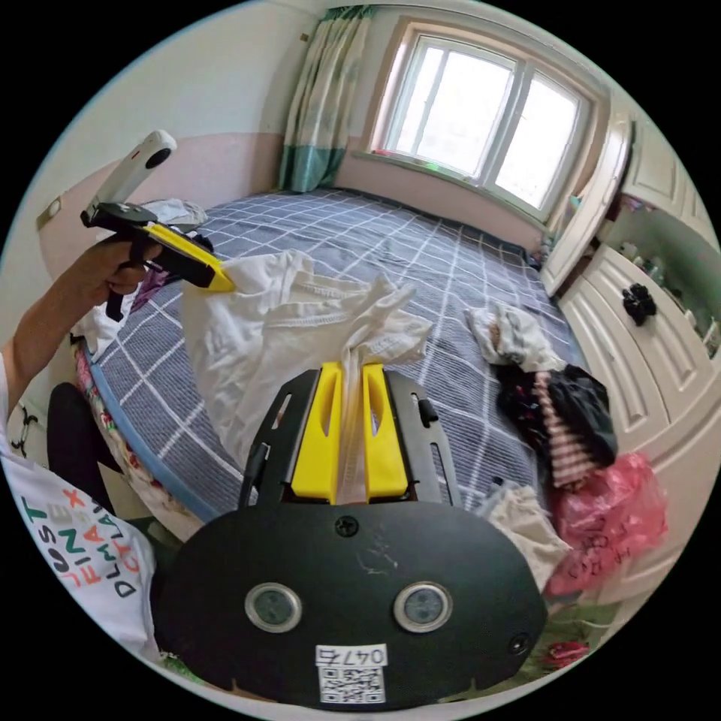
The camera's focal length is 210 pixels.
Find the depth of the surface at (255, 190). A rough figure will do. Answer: 1129 millimeters
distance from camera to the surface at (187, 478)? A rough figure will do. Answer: 233 millimeters
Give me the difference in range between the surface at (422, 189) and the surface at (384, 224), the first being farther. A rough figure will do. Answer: 185 millimeters
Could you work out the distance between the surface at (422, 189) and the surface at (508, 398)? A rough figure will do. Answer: 1535 millimeters
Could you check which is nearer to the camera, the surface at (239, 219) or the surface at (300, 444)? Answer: the surface at (300, 444)
